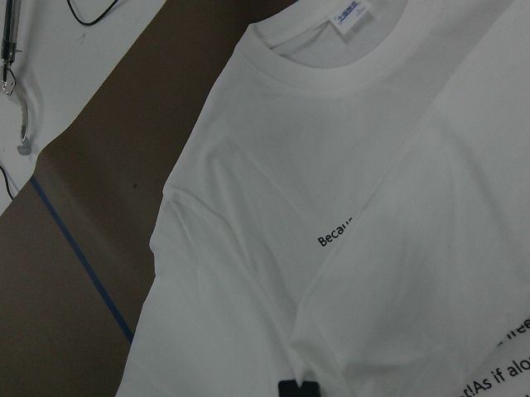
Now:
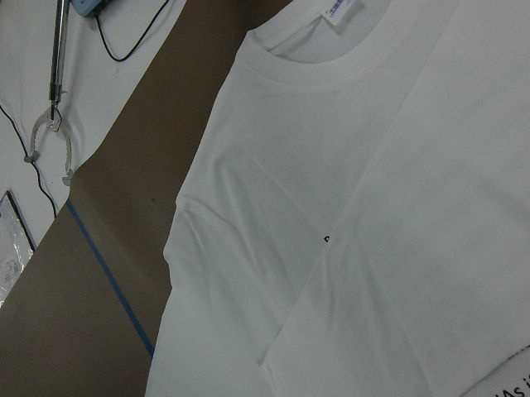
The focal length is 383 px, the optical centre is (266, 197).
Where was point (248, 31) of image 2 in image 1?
[250, 24]
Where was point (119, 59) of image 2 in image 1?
[86, 23]
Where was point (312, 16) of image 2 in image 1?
[319, 20]
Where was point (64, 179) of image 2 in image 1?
[19, 147]
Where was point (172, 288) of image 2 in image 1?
[156, 276]
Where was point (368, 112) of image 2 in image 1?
[368, 123]
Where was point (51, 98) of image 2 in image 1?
[4, 56]
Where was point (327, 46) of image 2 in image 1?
[333, 53]
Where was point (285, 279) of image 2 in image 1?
[275, 274]
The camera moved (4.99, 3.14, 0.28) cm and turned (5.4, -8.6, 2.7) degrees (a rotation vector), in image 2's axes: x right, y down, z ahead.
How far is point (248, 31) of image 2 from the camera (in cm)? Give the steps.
Match in image 1: (250, 24)
Lens distortion: small
With the camera's turn undone = (250, 24) rotated by (-5.4, 8.6, -2.7) degrees = (300, 65)
Disparity in x = 300 - 248 = 52 px
Pixels from centre = 300 - 266 = 34 px
Depth = (focal length · move right - pixels from centre · move ahead) / disparity = (383 · 4.99 - 34 · 0.28) / 52 = (1911.17 - 9.52) / 52 = 1901.65 / 52 = 36.6 cm
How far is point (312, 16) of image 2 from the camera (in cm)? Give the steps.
Match in image 1: (319, 20)
Lens distortion: small
With the camera's turn undone = (319, 20) rotated by (-5.4, 8.6, -2.7) degrees = (368, 54)
Disparity in x = 368 - 312 = 56 px
Pixels from centre = 368 - 266 = 102 px
Depth = (focal length · move right - pixels from centre · move ahead) / disparity = (383 · 4.99 - 102 · 0.28) / 56 = (1911.17 - 28.56) / 56 = 1882.61 / 56 = 33.6 cm
